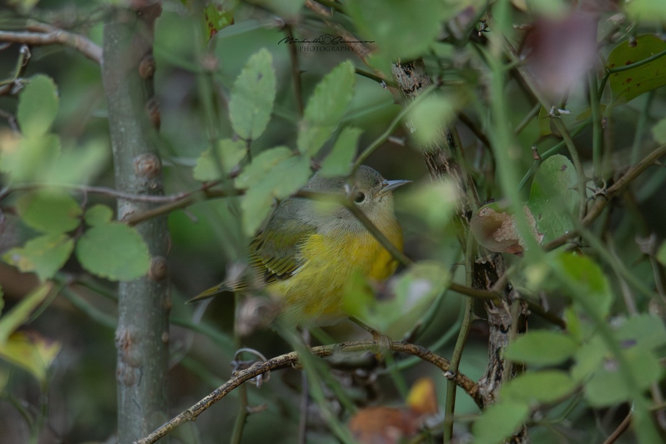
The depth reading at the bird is 44 cm.
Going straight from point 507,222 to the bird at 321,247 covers 17 cm.
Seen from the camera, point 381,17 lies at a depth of 21 cm.
